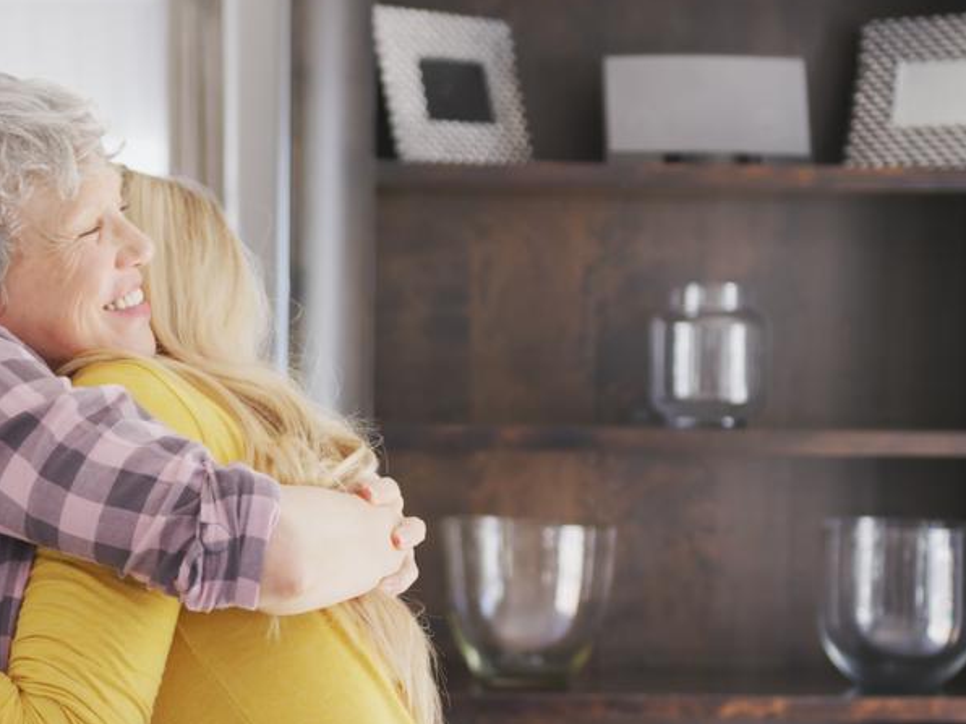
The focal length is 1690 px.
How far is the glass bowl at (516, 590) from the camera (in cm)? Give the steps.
Edge pixels: (443, 582), (613, 582)
True span ≈ 21.0 cm
Span in pixels = 613 - 443 = 170 px
Distance = focal length · true span / span in pixels = 1690 · 21.0 / 170 = 208.8 cm
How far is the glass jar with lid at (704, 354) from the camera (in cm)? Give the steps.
Edge pixels: (704, 282), (704, 427)
True span ≈ 18.8 cm
Span in pixels = 427 - 282 = 145 px
Distance = focal length · true span / span in pixels = 1690 · 18.8 / 145 = 219.1 cm
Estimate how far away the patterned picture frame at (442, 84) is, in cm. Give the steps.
Edge pixels: (378, 81), (520, 81)
True span ≈ 18.3 cm
Span in pixels = 520 - 378 = 142 px
Distance = focal length · true span / span in pixels = 1690 · 18.3 / 142 = 217.8 cm
